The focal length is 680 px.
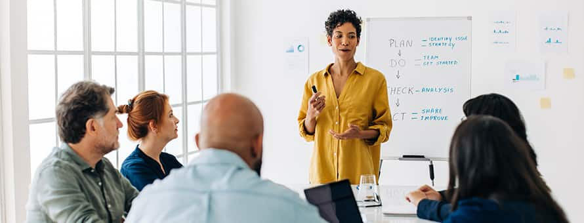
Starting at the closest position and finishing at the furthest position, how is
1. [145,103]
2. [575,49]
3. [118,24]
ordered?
[145,103]
[118,24]
[575,49]

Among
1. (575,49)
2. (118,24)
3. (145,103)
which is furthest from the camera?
(575,49)

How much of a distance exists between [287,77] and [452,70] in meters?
1.36

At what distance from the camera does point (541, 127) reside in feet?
16.8

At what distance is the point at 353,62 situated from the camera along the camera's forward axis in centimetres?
390

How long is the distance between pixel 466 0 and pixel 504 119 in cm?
284

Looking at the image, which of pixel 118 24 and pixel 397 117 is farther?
pixel 397 117

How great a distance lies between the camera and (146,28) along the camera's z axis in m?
4.55

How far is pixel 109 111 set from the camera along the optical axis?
2.41 m

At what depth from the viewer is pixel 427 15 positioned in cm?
527

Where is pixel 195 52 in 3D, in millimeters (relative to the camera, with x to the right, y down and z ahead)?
(-755, -458, 5277)

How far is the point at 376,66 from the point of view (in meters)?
5.20

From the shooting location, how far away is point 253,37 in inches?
224

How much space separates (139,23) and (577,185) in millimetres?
3421

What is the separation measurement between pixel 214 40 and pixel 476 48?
2098 mm

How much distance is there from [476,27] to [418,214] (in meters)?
2.86

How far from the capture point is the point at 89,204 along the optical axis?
7.48 ft

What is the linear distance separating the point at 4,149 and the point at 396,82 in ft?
9.72

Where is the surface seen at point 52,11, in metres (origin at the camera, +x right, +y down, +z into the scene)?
(-1.26, -0.53, 3.56)

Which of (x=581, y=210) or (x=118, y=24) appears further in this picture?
(x=581, y=210)

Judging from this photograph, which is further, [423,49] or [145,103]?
[423,49]

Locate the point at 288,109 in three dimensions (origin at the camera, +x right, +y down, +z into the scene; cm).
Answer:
(-3, -2, 565)

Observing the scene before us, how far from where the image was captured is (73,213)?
2.20m
